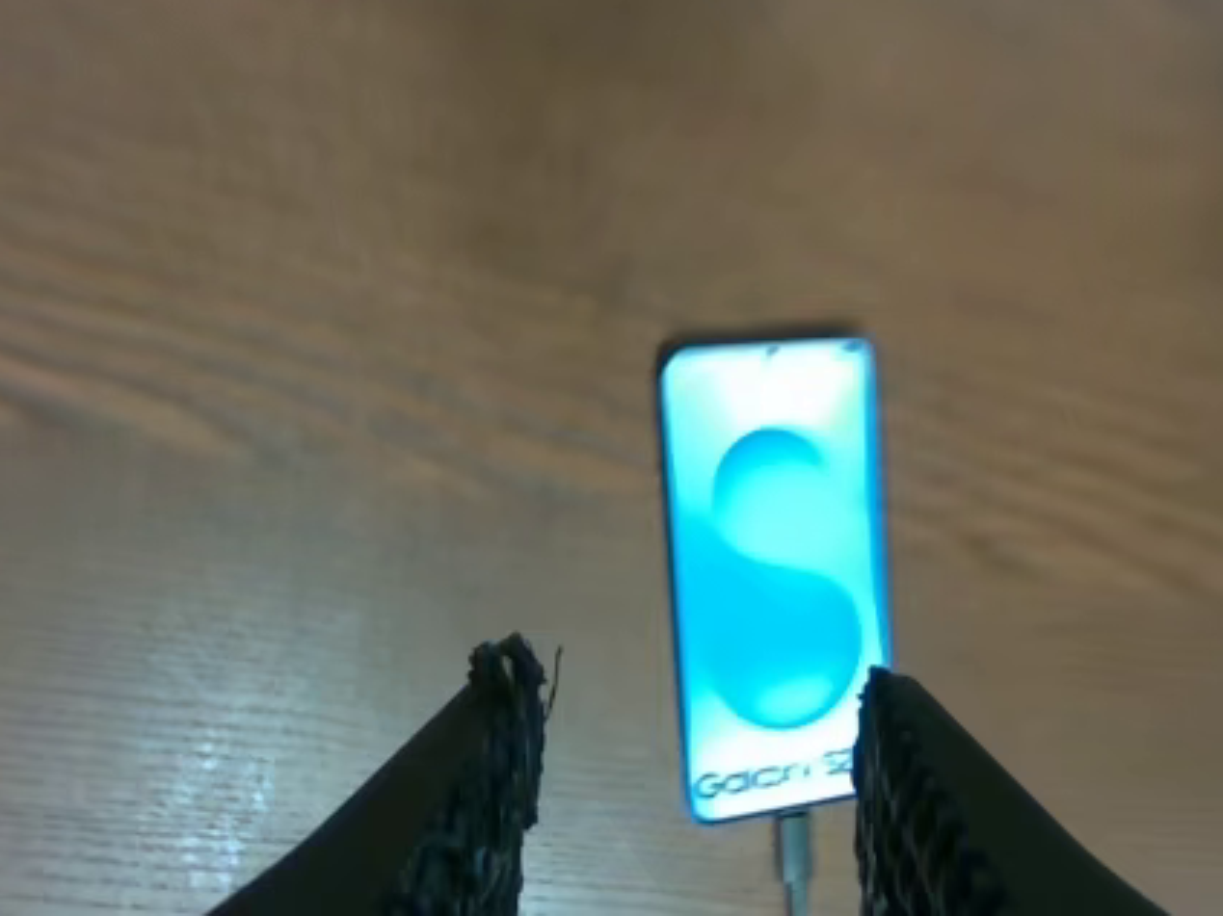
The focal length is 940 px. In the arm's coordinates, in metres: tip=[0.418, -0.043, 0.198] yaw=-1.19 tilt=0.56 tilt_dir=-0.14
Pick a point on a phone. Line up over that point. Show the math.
Phone: at (764, 397)
Spot straight below the gripper: (494, 516)
Offset right in the image ≈ 0.087 m
Offset up in the image ≈ 0.038 m
Image right, in the arm's axes = (cos(yaw), sin(yaw)) = (cos(-1.19), sin(-1.19)) = (0.372, -0.928)
Image up, in the arm's axes = (-sin(yaw), cos(yaw)) = (0.928, 0.372)
Move = offset right × image right + offset up × image up = 0.087 × (0.372, -0.928) + 0.038 × (0.928, 0.372) = (0.068, -0.067) m
Target = tip + move = (0.418, -0.043) + (0.068, -0.067) = (0.486, -0.110) m
Distance to move = √(0.068² + (-0.067)²) = 0.095 m
Already lined up (within 0.02 m)? 0.095 ≥ 0.02, so no
